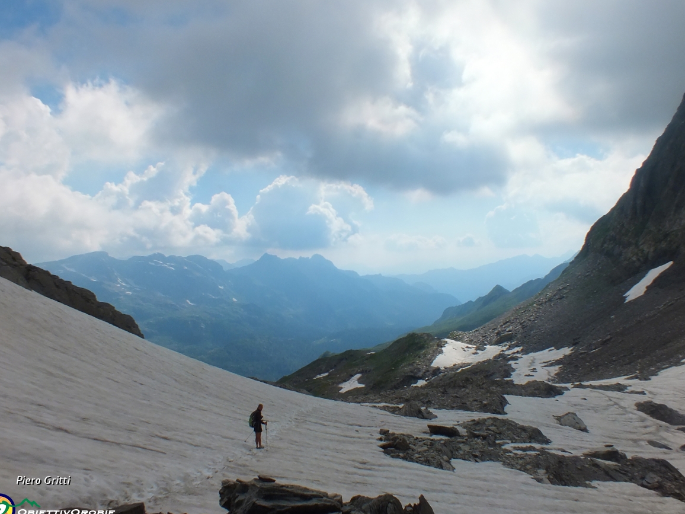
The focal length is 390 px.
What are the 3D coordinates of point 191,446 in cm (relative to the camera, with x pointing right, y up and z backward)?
(-641, -808, -1673)

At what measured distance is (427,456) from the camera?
20038 millimetres

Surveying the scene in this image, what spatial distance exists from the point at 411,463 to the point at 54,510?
588 inches

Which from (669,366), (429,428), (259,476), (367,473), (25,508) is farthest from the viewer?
(669,366)

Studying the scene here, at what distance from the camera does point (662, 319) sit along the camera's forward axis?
199 ft

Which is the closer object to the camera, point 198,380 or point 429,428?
point 429,428

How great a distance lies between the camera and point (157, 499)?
11250 millimetres

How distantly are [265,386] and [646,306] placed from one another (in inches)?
2743

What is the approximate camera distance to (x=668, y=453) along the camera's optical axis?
2399 centimetres

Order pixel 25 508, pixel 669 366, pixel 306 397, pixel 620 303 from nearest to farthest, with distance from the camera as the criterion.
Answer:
1. pixel 25 508
2. pixel 306 397
3. pixel 669 366
4. pixel 620 303

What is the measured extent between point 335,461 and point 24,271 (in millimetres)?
39561

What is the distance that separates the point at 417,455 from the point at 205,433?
10.9 metres

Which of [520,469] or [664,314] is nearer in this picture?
[520,469]

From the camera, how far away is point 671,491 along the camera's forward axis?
1852 centimetres

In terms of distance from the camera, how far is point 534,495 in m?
16.8

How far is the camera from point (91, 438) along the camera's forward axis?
14.4 metres

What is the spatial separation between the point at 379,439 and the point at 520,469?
783 cm

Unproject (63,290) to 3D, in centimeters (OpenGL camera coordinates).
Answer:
(-2961, -352, -4176)

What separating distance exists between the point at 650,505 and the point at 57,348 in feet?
104

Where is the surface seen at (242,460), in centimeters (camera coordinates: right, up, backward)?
(-421, -854, -1648)

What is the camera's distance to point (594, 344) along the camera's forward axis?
6576 cm

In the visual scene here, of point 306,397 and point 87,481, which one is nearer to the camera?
point 87,481

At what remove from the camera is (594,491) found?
17.9 meters
